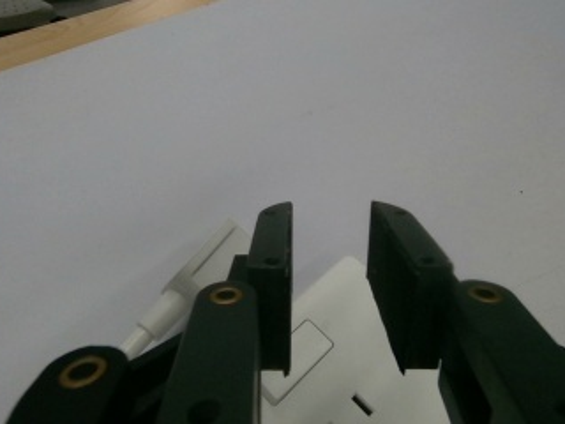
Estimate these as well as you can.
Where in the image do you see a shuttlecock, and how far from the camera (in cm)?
I can't spot any shuttlecock.
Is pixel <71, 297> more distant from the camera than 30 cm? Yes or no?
No
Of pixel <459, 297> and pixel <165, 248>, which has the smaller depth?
Pixel <459, 297>
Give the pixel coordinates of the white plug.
<202, 264>
